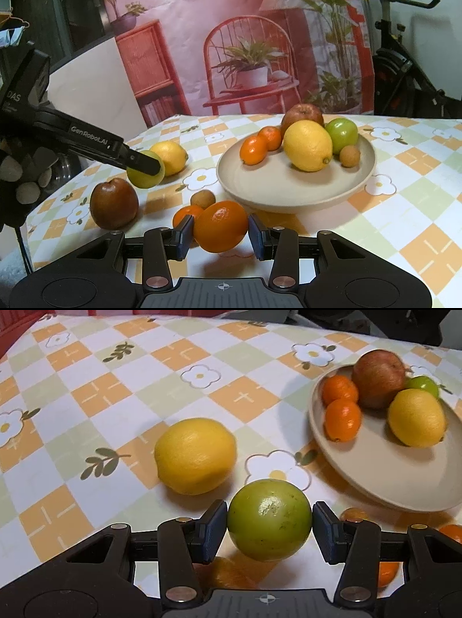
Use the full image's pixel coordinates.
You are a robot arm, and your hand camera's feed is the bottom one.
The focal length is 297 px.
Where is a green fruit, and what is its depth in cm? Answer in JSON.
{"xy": [269, 520], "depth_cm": 13.3}
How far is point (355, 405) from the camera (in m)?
0.27
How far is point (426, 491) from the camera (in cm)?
25.1
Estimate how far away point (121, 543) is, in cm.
7.9
